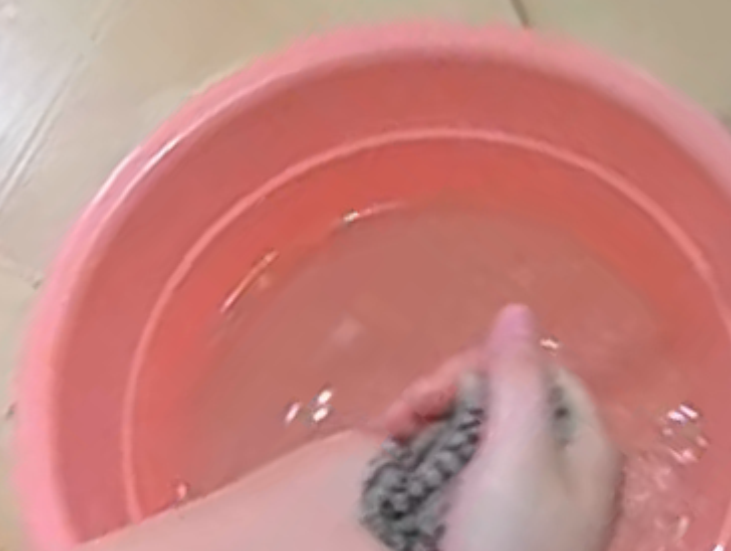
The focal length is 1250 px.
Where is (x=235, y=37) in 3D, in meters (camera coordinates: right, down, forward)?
(-0.093, -0.175, 0.956)

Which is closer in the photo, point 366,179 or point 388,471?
point 388,471

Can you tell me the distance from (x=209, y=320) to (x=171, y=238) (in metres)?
0.096

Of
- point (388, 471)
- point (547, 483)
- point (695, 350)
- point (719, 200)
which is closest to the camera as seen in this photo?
point (547, 483)

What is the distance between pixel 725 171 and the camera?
2.320 feet

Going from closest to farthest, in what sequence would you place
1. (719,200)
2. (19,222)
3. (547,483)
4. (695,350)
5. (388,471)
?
(547,483) < (388,471) < (719,200) < (695,350) < (19,222)

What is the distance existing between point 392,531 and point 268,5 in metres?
0.632

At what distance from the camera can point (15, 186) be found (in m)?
0.954

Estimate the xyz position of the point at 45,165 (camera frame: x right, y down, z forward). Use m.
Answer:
(-0.230, -0.078, 0.952)

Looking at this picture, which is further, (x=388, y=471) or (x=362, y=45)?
(x=362, y=45)

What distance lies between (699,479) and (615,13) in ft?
1.208

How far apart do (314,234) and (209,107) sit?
133mm

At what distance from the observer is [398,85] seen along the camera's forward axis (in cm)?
76.4

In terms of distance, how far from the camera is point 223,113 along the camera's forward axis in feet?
2.505

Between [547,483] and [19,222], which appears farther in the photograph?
[19,222]

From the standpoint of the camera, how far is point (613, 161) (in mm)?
738

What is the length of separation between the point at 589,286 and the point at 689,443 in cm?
12.8

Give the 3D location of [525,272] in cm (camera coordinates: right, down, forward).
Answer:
(11.0, -0.2, 85.9)

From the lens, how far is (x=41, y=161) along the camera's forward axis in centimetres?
95.7

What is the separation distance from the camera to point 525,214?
2.792 ft

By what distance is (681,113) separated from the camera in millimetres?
717

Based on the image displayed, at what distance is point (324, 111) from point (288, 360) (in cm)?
19.6

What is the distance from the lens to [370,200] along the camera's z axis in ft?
2.817
